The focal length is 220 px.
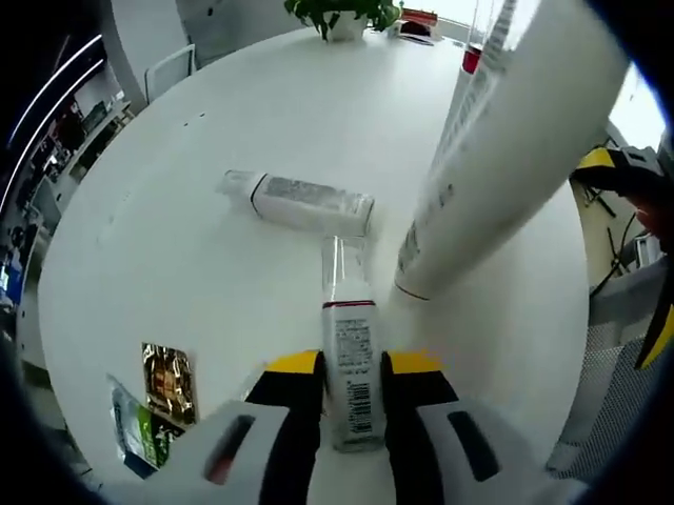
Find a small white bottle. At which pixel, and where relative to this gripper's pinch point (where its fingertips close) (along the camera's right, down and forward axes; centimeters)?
(349, 362), offset (0.6, 0.2, -2.9)

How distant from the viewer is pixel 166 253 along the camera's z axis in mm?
161

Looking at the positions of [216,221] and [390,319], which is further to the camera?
[216,221]

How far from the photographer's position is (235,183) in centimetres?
15.6

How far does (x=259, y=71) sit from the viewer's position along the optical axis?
365 millimetres

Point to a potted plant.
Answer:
(342, 16)

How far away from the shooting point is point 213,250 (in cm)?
16.0

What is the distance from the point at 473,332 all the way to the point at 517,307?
1.92 inches

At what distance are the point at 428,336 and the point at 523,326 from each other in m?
0.09

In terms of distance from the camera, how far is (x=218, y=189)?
0.19 m

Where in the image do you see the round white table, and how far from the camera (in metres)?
(190,264), 0.155 metres

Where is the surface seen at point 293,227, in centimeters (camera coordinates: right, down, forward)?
(-3.7, -1.8, 16.5)

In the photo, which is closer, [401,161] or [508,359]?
[508,359]

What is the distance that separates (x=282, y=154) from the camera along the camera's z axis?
0.21 metres

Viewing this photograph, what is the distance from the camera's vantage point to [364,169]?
190 mm

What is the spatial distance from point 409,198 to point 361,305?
0.11 meters

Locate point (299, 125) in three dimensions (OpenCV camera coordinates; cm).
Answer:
(-5.0, -14.8, 22.8)

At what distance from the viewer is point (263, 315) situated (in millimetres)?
138

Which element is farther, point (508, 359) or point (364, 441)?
point (508, 359)

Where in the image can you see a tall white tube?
(506, 158)

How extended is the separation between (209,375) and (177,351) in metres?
0.03
